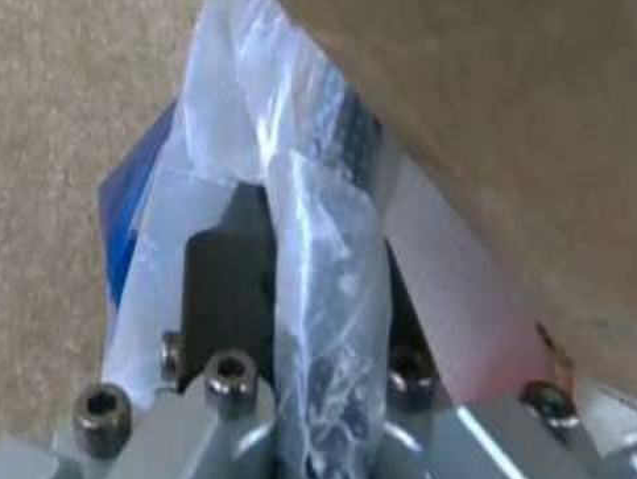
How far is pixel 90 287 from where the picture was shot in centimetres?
42.1

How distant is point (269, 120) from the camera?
126mm

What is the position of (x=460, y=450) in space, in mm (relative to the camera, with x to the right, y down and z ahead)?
(18, 21, 88)

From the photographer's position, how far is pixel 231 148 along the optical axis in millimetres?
137

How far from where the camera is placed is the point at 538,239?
9.9 centimetres

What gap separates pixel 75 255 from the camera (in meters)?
0.424

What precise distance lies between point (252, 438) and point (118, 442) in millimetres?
19

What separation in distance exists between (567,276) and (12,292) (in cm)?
37.6

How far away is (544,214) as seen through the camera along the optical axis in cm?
9.3

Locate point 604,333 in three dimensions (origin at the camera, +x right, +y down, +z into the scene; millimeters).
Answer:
(48, 12, 120)

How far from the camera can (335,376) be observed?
0.327ft

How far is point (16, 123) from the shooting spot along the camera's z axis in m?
0.433

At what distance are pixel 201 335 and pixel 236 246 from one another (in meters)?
0.018

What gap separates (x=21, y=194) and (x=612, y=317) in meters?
0.397

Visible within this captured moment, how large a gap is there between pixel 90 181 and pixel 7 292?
85 millimetres

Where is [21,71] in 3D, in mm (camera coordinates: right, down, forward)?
(-220, -94, 447)

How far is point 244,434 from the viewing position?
9.2 cm
